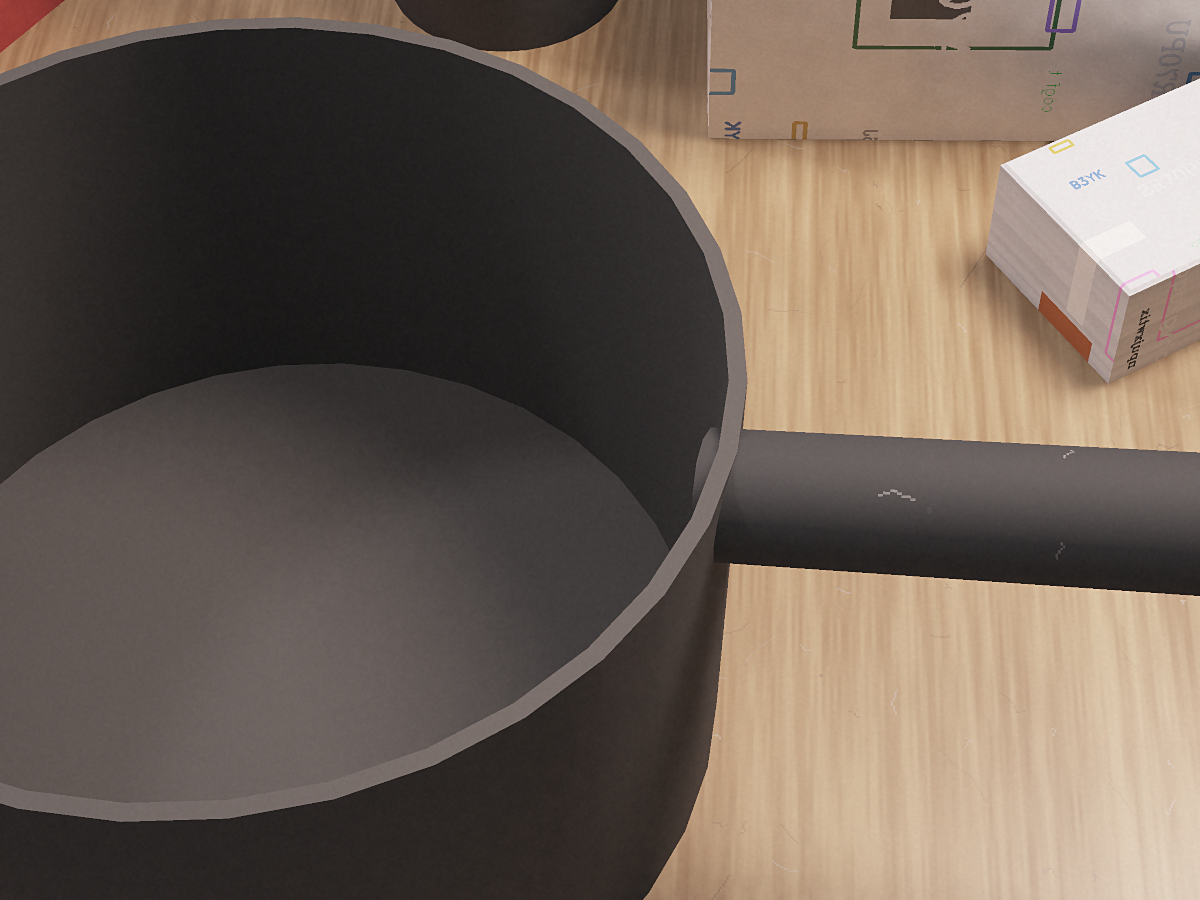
### Checking: how far is the spot at pixel (217, 142) from my camera right now?
44.2 cm

### What depth would a depth sensor at the camera report for the spot at pixel (591, 817)?
36.8 cm

### How distant is the spot at pixel (936, 591) from the spot at pixel (793, 409)?
5.4 cm

### Looking at this photo, what's the depth of the spot at pixel (936, 591)?
45.7 cm

### I'd like the distance from the camera to the spot at pixel (793, 409).
48.7 cm

### please estimate depth for the spot at pixel (673, 428)
43.2 cm

### Quick check: how far is the spot at pixel (185, 177) from the spot at pixel (673, 428)?
10.8 cm

### Is the spot at pixel (237, 173) nearer than 60 cm to the camera or not? True or false?
true

